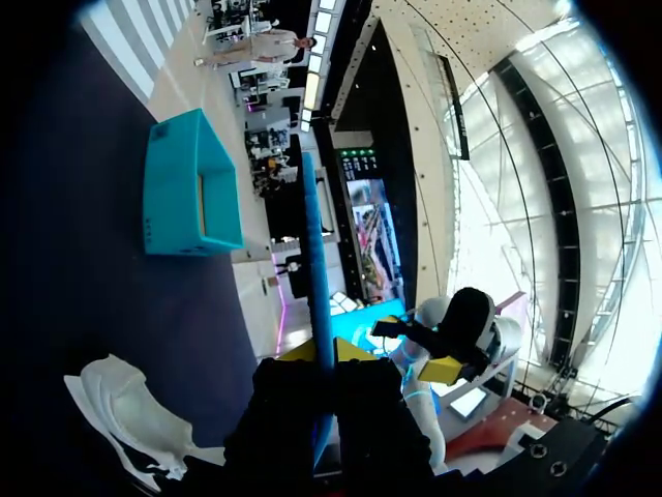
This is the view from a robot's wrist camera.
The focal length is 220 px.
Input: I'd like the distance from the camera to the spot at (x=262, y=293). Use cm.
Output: about 530cm
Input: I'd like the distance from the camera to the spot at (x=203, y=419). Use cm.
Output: about 33cm
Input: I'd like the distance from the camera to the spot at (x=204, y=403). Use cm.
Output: about 37cm
